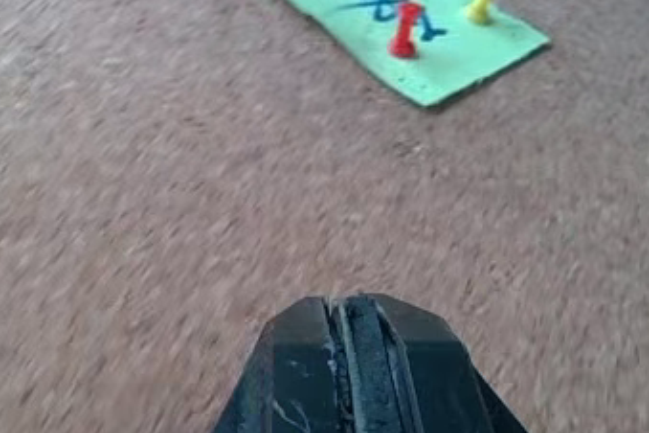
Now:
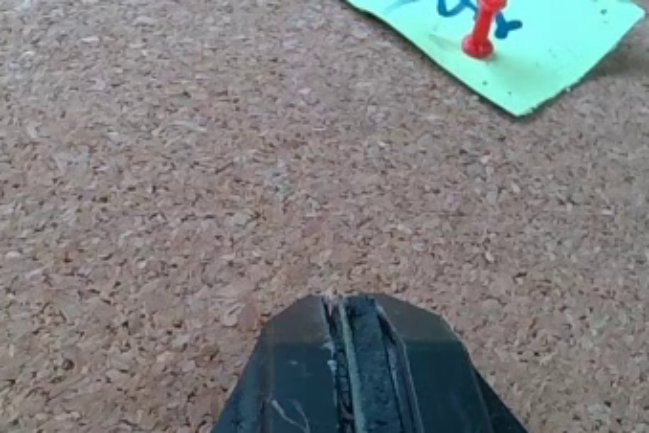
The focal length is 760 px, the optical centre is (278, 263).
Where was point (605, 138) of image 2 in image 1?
[517, 117]
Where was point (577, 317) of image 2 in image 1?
[503, 273]
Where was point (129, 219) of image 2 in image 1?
[129, 238]
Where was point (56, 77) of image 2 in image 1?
[45, 123]
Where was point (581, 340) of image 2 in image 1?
[507, 291]
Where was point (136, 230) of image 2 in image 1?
[137, 247]
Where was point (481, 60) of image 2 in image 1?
[406, 60]
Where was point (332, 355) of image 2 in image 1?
on the gripper
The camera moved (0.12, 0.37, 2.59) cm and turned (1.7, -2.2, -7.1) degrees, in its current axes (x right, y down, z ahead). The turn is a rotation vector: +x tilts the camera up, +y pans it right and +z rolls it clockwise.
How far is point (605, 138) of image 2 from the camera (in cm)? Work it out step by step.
In image 1: (517, 117)
Lens distortion: small
With the camera's turn undone = (517, 117) rotated by (-1.7, 2.2, 7.1) degrees = (563, 171)
Parallax in x = 563 - 605 = -42 px
Pixels from centre = 563 - 278 = 285 px
Depth = (focal length * move right - pixels from centre * move ahead) / parallax = (760 * 0.12 - 285 * 2.59) / (-42) = (91.2 - 738.15) / (-42) = -646.95 / (-42) = 15.4 cm
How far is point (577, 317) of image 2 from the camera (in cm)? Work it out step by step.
In image 1: (503, 273)
Lens distortion: small
With the camera's turn undone = (503, 273) rotated by (-1.7, 2.2, 7.1) degrees = (531, 326)
Parallax in x = 531 - 577 = -46 px
Pixels from centre = 531 - 278 = 253 px
Depth = (focal length * move right - pixels from centre * move ahead) / parallax = (760 * 0.12 - 253 * 2.59) / (-46) = (91.2 - 655.27) / (-46) = -564.07 / (-46) = 12.3 cm
